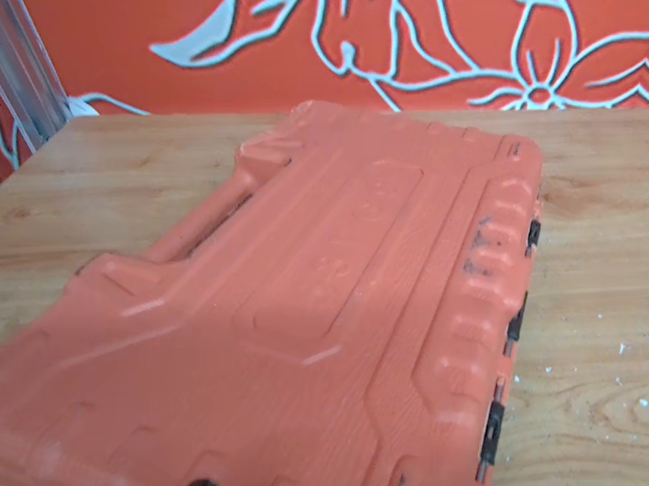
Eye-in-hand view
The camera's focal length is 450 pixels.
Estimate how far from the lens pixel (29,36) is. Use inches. Its depth is about 18.5 inches.
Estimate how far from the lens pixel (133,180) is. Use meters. Pixel (133,180) sits about 0.412 meters away.
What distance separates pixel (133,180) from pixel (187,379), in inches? 10.6 inches or so.
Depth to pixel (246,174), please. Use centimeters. 31.4 centimeters, roughly.
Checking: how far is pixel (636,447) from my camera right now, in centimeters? It's 18.0 centimeters away.
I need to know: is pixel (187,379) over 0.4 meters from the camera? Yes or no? No
